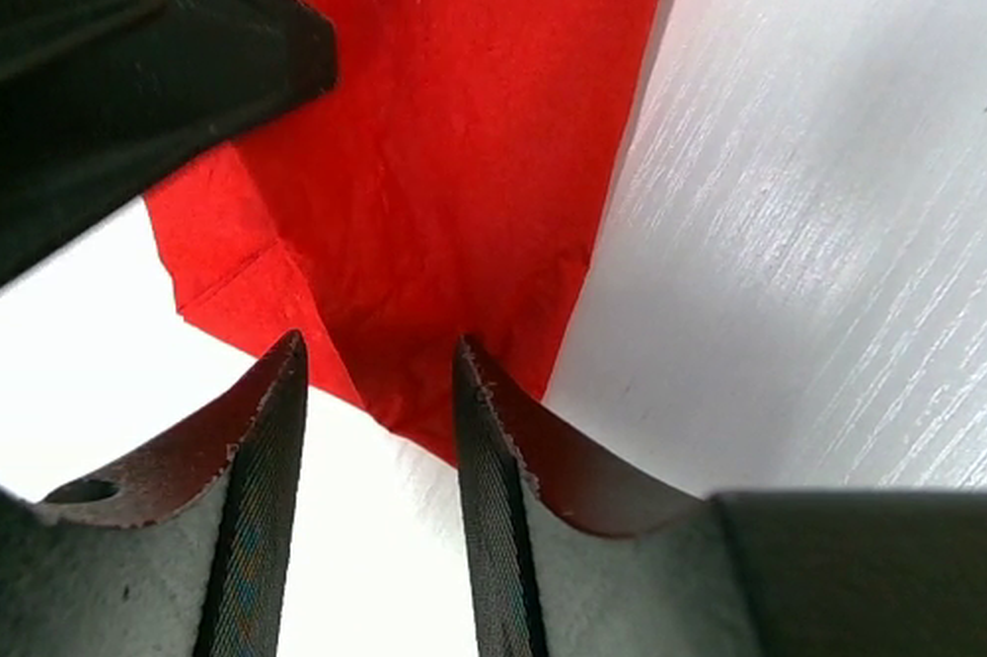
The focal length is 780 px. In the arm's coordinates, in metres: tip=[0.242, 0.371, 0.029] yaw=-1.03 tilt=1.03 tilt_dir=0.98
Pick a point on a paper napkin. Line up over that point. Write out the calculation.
Paper napkin: pixel (449, 127)
Going straight down, the gripper lands at: (391, 354)
Error right in the picture ≈ 0.013 m
Error up in the picture ≈ 0.043 m
Picture right, in the arm's axes = (cos(yaw), sin(yaw)) = (cos(-1.03), sin(-1.03)) = (0.515, -0.857)
Picture up, in the arm's axes = (-sin(yaw), cos(yaw)) = (0.857, 0.515)
Move = error right * picture right + error up * picture up = 0.013 * (0.515, -0.857) + 0.043 * (0.857, 0.515) = (0.044, 0.011) m
New position = tip + move = (0.242, 0.371) + (0.044, 0.011) = (0.286, 0.382) m
Distance to move = sqrt(0.044^2 + 0.011^2) = 0.045 m
Lined up before the move (within 0.02 m)? 0.045 >= 0.02, so no
